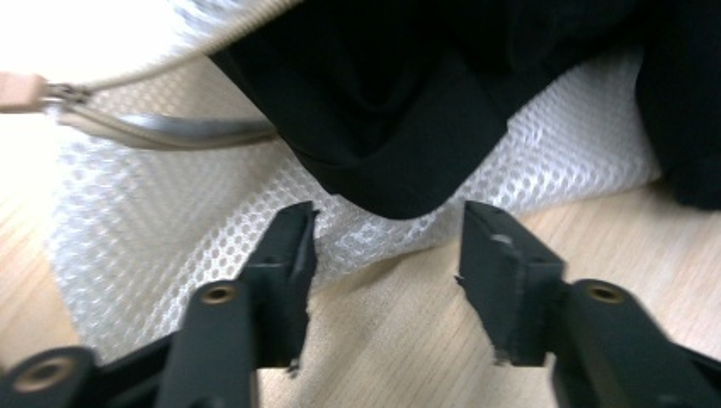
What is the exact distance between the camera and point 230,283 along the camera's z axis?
66mm

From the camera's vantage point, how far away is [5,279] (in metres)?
0.133

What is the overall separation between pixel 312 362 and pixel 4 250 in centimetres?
12.3

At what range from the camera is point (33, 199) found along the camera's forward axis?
0.471ft

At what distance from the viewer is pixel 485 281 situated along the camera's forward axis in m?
0.079

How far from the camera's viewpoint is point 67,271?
120 mm

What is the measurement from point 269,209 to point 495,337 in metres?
0.071

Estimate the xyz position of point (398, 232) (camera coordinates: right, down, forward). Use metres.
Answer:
(0.011, 0.008, 0.108)

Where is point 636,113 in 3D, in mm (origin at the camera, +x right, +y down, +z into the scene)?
(103, -34, 136)

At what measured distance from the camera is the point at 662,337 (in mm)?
52

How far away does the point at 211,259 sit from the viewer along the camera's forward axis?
0.347ft

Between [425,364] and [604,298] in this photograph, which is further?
[425,364]

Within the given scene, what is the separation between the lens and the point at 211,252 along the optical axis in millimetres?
107

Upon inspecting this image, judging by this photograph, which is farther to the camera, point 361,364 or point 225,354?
point 361,364

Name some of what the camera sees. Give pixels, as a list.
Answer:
- black garment [381,102]
- mesh [170,221]

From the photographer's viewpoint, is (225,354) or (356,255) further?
(356,255)

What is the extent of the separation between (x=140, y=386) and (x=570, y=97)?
15.7 centimetres

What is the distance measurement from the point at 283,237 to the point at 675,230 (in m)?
0.128
